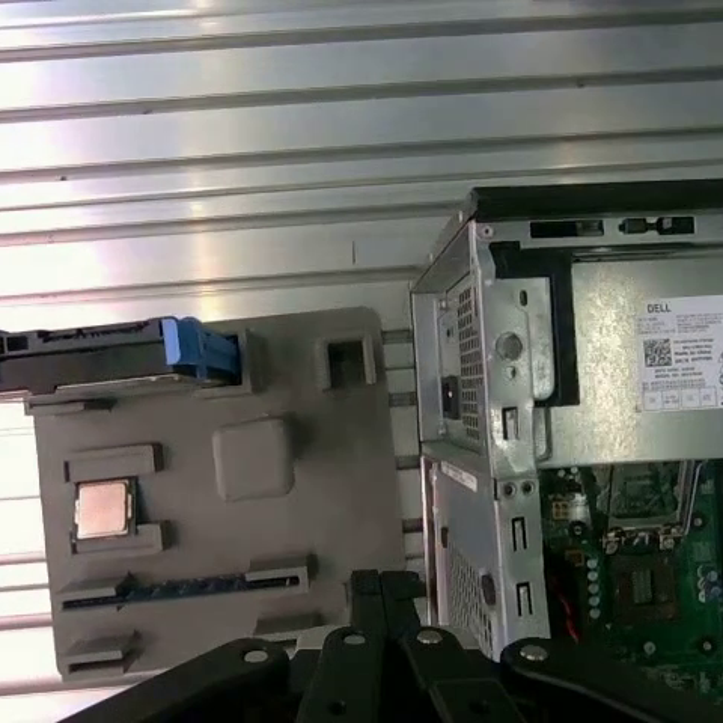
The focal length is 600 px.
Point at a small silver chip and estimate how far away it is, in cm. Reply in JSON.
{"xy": [103, 503], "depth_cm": 35.5}
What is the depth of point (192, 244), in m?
0.380
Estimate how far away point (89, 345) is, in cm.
22.2
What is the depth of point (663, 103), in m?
0.391
